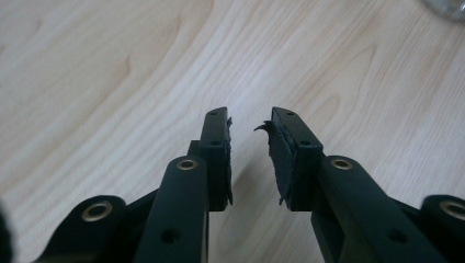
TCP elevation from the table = 2cm
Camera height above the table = 12cm
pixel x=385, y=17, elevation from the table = 0cm
